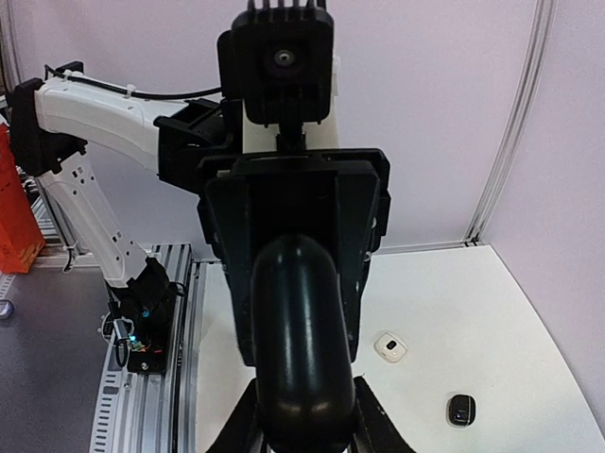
Depth order question: does the spot at (537, 440) come after the spot at (140, 145) going away from the camera? Return a boolean. true
How far off is the spot at (513, 136) from the spot at (513, 269)? 12.3 in
Say how far the spot at (47, 379) is from the spot at (533, 251). 39.5 in
what is distance of the spot at (533, 251) to the camera 23.2 in
What is the distance between the camera and the spot at (47, 379)? 15.6 in
Depth estimate for the spot at (513, 269), please. 25.9 in
